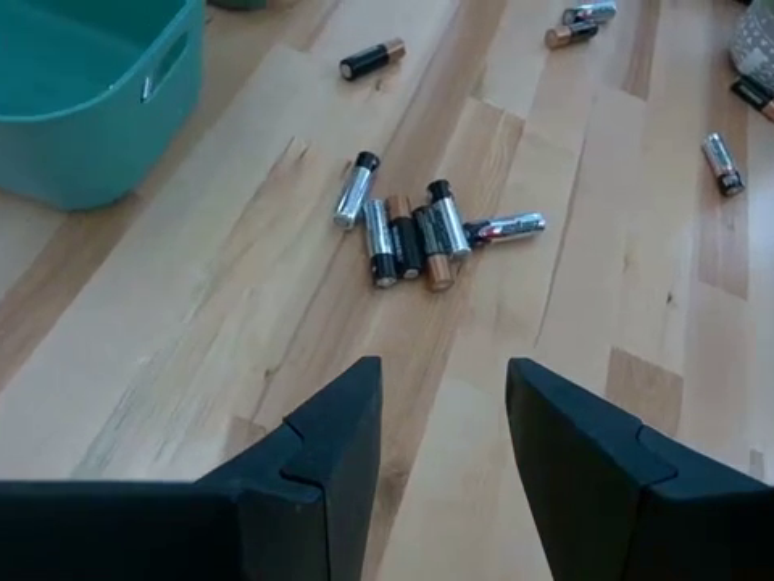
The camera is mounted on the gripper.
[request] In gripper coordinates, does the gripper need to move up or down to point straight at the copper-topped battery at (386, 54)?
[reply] Up
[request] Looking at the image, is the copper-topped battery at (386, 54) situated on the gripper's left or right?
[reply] Left
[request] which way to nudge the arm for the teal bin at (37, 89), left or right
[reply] Left
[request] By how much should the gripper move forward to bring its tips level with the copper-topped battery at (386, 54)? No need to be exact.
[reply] Approx. 29 centimeters
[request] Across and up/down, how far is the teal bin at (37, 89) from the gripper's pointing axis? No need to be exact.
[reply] Left 21 centimeters; up 6 centimeters
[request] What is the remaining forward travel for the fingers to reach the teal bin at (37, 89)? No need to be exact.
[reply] Approx. 21 centimeters
